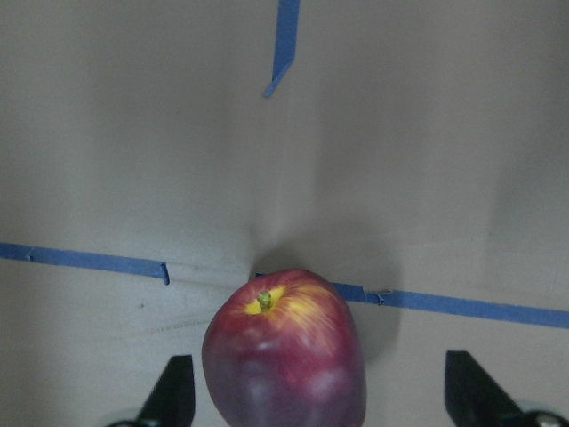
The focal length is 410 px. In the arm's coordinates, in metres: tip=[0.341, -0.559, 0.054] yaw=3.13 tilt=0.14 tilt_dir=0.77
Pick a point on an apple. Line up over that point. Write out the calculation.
Apple: at (283, 360)
Spot straight below the gripper: (318, 347)
Offset right in the image ≈ -0.014 m
Offset up in the image ≈ -0.003 m
Image right, in the arm's axes = (cos(yaw), sin(yaw)) = (cos(3.13), sin(3.13)) = (-1.000, 0.012)
Image up, in the arm's axes = (-sin(yaw), cos(yaw)) = (-0.012, -1.000)
Move = offset right × image right + offset up × image up = -0.014 × (-1.000, 0.012) + (-0.003) × (-0.012, -1.000) = (0.014, 0.003) m
Goal = tip + move = (0.341, -0.559) + (0.014, 0.003) = (0.355, -0.556) m
Length of the move = √(0.014² + 0.003²) = 0.014 m
Lined up already (within 0.02 m)? 0.014 < 0.02, so yes
